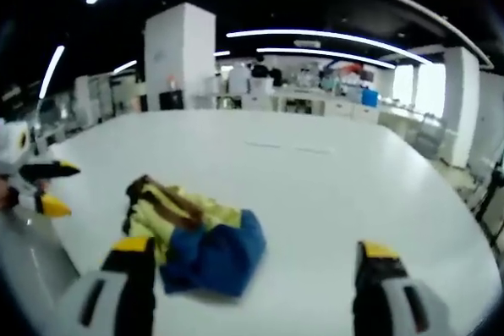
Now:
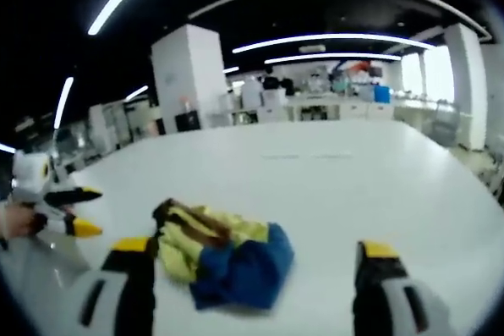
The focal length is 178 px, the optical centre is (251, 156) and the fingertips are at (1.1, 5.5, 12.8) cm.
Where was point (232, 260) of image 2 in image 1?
[202, 244]
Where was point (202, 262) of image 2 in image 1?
[172, 244]
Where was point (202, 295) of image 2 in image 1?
[171, 279]
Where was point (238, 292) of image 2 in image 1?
[208, 277]
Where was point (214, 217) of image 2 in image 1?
[188, 198]
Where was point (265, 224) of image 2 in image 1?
[238, 210]
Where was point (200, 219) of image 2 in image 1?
[174, 199]
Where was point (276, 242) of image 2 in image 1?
[248, 229]
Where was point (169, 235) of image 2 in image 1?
[141, 214]
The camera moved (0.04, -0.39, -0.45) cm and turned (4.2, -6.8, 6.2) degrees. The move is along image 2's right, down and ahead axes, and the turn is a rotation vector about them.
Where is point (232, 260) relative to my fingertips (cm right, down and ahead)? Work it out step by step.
Same point in image 1: (202, 244)
Lens distortion: too large to triangulate
Estimated depth ≈ 18.8 cm
Right of the camera ≈ -2.4 cm
Down from the camera ≈ 12.6 cm
Offset = (right, down, depth) − fingertips = (-2.4, 12.6, 18.8) − (1.1, 5.5, 12.8) = (-3.5, 7.1, 6.0) cm
Between the fingers? no
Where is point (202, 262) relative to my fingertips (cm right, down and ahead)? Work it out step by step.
Same point in image 1: (172, 244)
Lens distortion: too large to triangulate
Estimated depth ≈ 18.6 cm
Right of the camera ≈ -6.1 cm
Down from the camera ≈ 13.1 cm
Offset = (right, down, depth) − fingertips = (-6.1, 13.1, 18.6) − (1.1, 5.5, 12.8) = (-7.2, 7.6, 5.8) cm
Between the fingers? no
